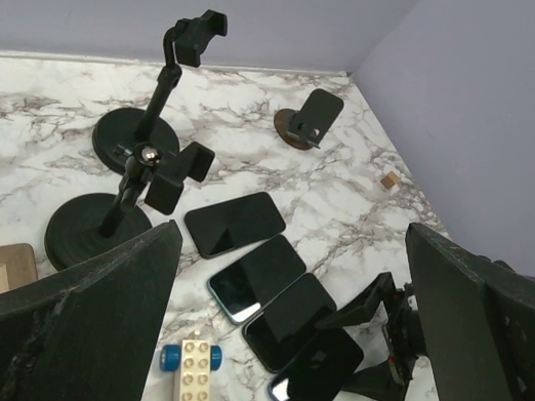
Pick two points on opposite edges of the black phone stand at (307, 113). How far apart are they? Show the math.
Real size ~ 12.1 cm
Opposite edges: (288, 144), (323, 89)
Size in pixels = sqrt((323 - 288)**2 + (144 - 89)**2) = 65 px
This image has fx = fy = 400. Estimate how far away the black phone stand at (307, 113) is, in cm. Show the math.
Depth = focal length * real size / size in pixels = 400 * 12.1 / 65 = 74.5 cm
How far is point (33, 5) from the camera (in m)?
0.490
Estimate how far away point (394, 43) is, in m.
0.951
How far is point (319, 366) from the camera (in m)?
0.525
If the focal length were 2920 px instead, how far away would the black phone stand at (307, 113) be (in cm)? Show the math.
Depth = focal length * real size / size in pixels = 2920 * 12.1 / 65 = 543.6 cm
